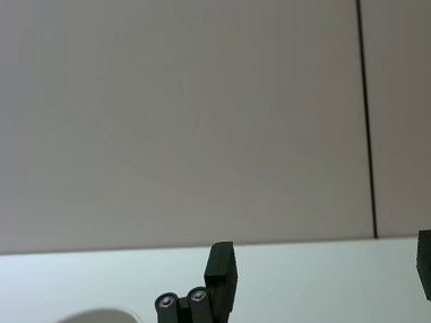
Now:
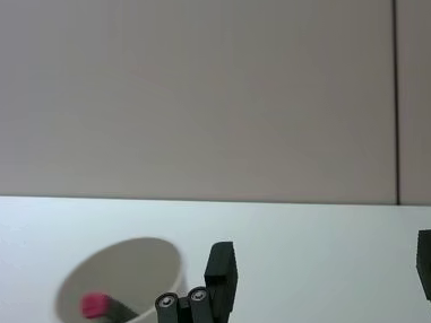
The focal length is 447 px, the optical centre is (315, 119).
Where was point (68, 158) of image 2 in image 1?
[76, 241]
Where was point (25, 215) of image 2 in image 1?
[27, 304]
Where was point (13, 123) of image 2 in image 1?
[19, 206]
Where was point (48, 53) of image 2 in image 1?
[59, 134]
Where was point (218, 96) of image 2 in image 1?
[237, 174]
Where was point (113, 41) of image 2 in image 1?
[127, 120]
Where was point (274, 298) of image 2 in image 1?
out of view
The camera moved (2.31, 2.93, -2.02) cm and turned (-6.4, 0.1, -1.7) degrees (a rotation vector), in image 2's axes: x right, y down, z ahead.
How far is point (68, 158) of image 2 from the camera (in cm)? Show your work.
Same point in image 1: (76, 241)
Lens distortion: small
With the camera's turn undone = (76, 241) rotated by (6.4, -0.1, 1.7) degrees = (78, 182)
Parallax in y = 182 - 158 = 24 px
Pixels from centre = 182 - 119 = 63 px
Depth = (focal length × move down - pixels from centre × move ahead) / parallax = (447 × 2.93 - 63 × (-2.02)) / 24 = (1309.71 - (-127.26)) / 24 = 1436.97 / 24 = 59.9 cm
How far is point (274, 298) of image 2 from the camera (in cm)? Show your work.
Same point in image 1: out of view, so can't triangulate
Depth ≈ 43.4 cm
